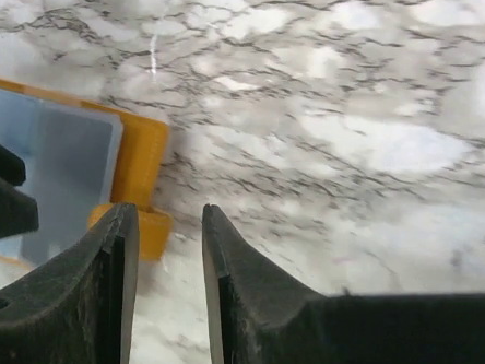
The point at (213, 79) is 0 inches above the table.
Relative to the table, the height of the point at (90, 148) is 1 inch.
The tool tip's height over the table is 4 inches.
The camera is 10 inches above the table.
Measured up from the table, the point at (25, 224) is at 3 inches.
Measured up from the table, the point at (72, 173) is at 1 inch.
